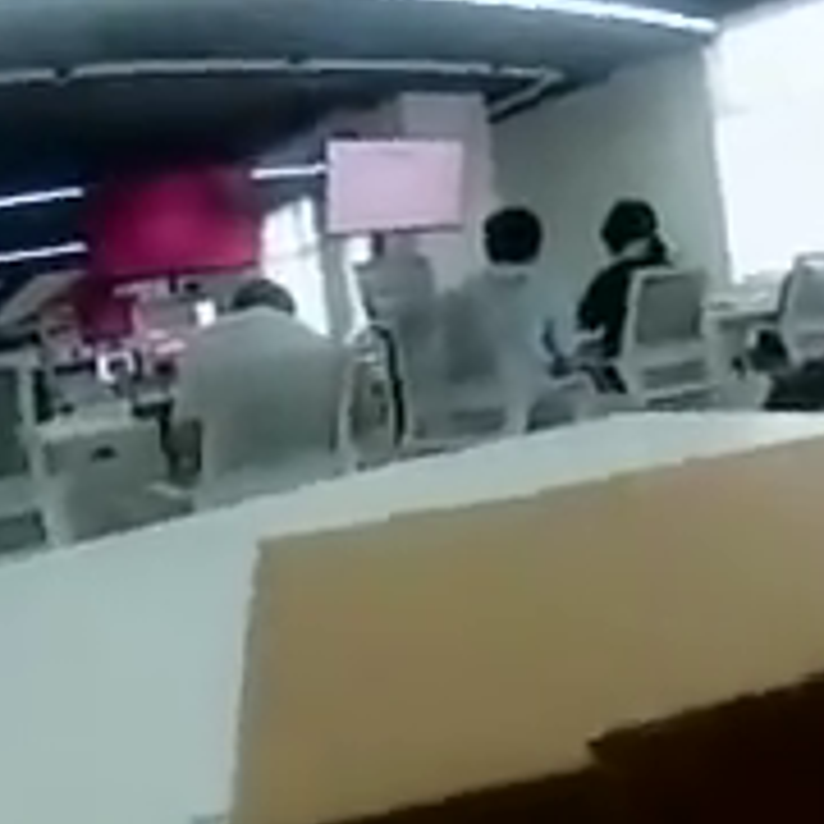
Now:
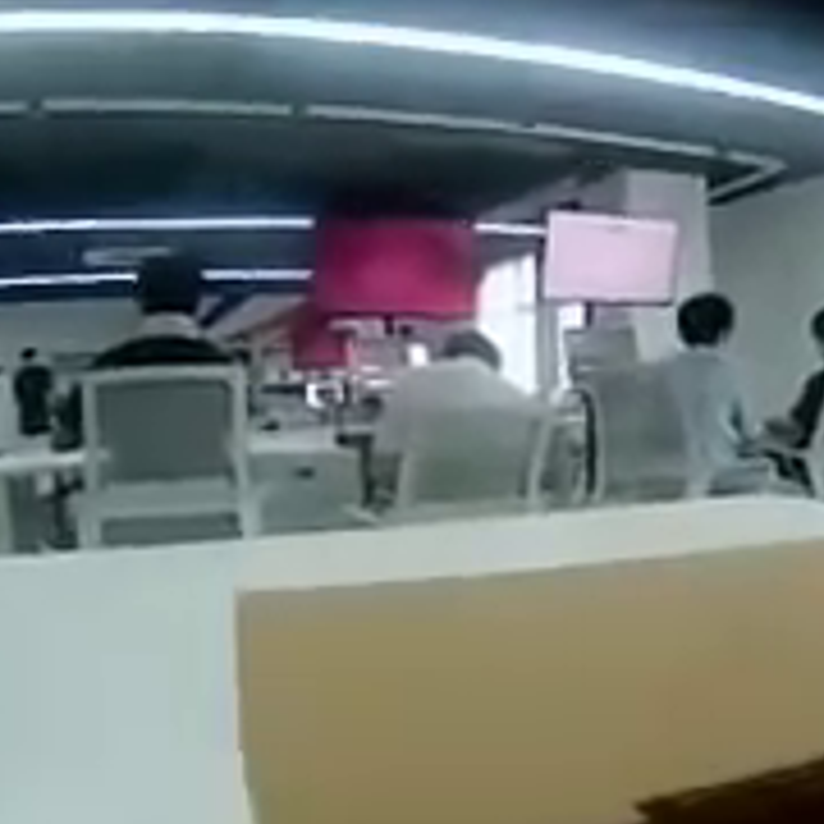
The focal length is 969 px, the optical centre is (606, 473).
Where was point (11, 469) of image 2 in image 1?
out of view
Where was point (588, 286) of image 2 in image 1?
[374, 217]
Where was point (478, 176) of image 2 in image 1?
[250, 120]
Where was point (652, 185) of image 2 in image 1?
[429, 108]
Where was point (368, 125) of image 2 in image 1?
[135, 79]
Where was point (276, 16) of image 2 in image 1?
out of view
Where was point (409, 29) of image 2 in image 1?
out of view
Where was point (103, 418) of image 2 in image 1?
out of view
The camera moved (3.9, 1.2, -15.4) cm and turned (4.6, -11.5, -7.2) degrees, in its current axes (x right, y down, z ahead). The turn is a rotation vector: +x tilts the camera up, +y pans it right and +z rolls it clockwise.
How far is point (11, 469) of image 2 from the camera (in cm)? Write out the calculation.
Same point in image 1: out of view, so can't triangulate
Depth ≈ 250.4 cm
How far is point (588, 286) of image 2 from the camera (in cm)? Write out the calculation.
Same point in image 1: (374, 217)
Lens distortion: too large to triangulate
Depth ≈ 373.2 cm
